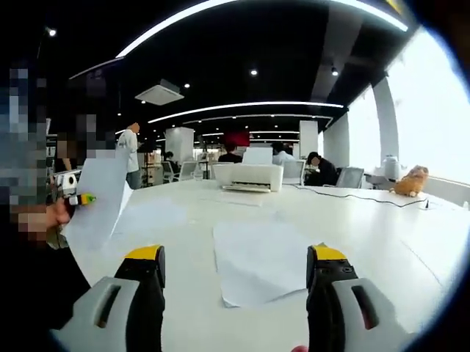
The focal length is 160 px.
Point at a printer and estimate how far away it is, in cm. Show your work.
Location: (247, 177)
Opposite edges: (215, 177), (282, 178)
Size in the image = sqrt((282 - 215)^2 + (178 - 177)^2) = 67 px
Real size ≈ 40.4 cm
Depth = focal length * real size / size in the image = 160 * 40.4 / 67 = 96.5 cm
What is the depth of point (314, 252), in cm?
8.6
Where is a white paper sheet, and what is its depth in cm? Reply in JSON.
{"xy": [260, 256], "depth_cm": 25.6}
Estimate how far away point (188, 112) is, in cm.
448.7
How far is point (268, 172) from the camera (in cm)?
86.2
